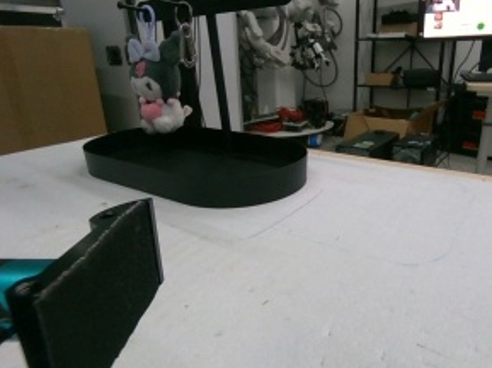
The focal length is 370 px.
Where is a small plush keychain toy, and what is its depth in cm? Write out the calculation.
Location: (154, 58)
Endpoints: (153, 38), (166, 132)
Size in pixels = √((166 - 153)² + (132 - 38)²) = 95 px
True size ≈ 11.7 cm
Distance from the camera = focal length × true size / size in pixels = 370 × 11.7 / 95 = 45.6 cm
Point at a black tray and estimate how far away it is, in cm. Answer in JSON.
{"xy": [205, 167], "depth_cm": 44.7}
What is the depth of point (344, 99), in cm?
341.8
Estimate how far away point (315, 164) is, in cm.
45.0
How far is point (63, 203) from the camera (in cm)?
35.4
